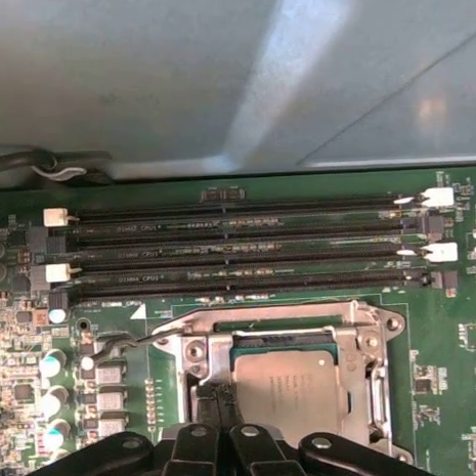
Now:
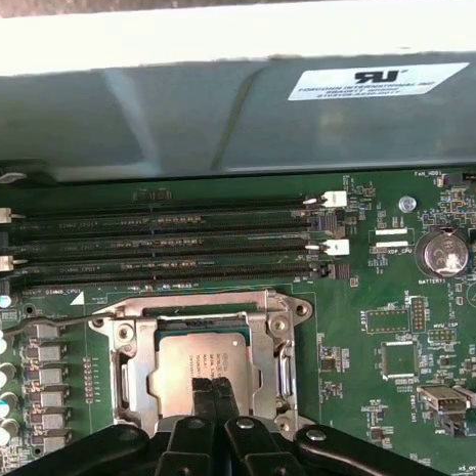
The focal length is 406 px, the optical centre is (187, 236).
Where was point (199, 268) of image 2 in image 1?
[277, 277]
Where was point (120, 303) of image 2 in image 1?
[187, 317]
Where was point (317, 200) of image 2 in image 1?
[416, 198]
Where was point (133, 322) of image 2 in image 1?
[205, 339]
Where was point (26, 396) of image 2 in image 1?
[79, 424]
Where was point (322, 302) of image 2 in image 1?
[416, 315]
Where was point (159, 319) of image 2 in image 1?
[234, 335]
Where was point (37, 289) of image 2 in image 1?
[92, 301]
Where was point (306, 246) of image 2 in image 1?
[398, 251]
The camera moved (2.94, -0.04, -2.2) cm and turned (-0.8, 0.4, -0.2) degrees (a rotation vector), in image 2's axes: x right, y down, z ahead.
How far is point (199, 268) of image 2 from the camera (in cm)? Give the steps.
In image 1: (277, 277)
Lens distortion: small
Corrected for the turn = (277, 277) rotated by (0.8, -0.4, 0.2) degrees = (274, 272)
Parallax in x = 274 - 199 = 75 px
Pixels from centre = 274 - 187 = 87 px
Depth = (focal length × move right - pixels from centre × move ahead) / parallax = (406 × 2.94 - 87 × (-2.2)) / 75 = (1193.64 - (-191.4)) / 75 = 1385.04 / 75 = 18.5 cm
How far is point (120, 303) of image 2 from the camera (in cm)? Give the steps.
In image 1: (187, 317)
Lens distortion: small
Corrected for the turn = (187, 317) rotated by (0.8, -0.4, 0.2) degrees = (184, 311)
Parallax in x = 184 - 120 = 64 px
Pixels from centre = 184 - 187 = -3 px
Depth = (focal length × move right - pixels from centre × move ahead) / parallax = (406 × 2.94 - (-3) × (-2.2)) / 64 = (1193.64 - 6.6) / 64 = 1187.04 / 64 = 18.5 cm
